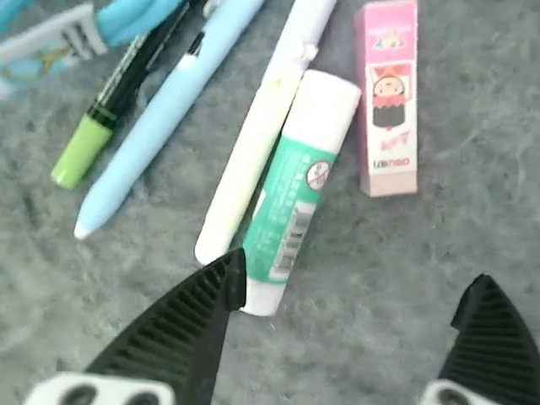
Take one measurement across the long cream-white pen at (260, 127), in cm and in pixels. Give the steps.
Actual span ≈ 1.3 cm
Edges: (244, 121), (277, 135)
Span in the image = √((277 − 244)² + (135 − 121)²) = 36 px
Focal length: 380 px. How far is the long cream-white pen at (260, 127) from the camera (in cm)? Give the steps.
Distance = focal length × actual span / span in the image = 380 × 1.3 / 36 = 13.7 cm
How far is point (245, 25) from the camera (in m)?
0.13
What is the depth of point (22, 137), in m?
0.14
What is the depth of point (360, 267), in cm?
14.7
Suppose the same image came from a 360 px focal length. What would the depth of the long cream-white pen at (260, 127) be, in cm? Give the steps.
Distance = focal length × actual span / span in the image = 360 × 1.3 / 36 = 13.0 cm
